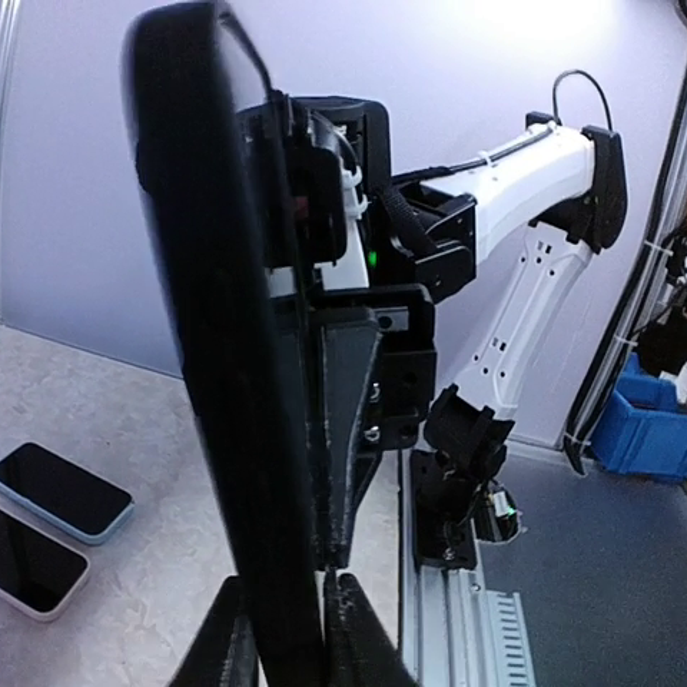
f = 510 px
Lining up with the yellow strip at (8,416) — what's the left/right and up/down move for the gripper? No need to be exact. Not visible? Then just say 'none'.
none
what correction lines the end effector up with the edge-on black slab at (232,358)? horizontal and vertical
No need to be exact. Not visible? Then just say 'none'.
left 0.01 m, then up 0.06 m
